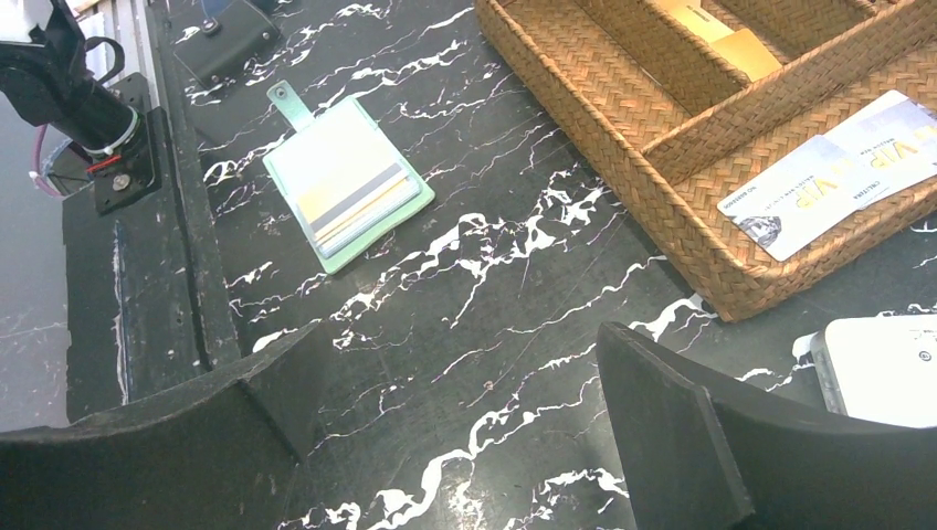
Operator: I need the width of the pale card at (841, 170). Answer in cm.
Robot: 5.5
Operator: From the image, estimate how long the pale card at (841, 170) really is. Answer in cm.
Robot: 8.3
Operator: Compute the depth of the pale card at (841, 170) in camera coordinates. Answer in cm.
Robot: 30.3
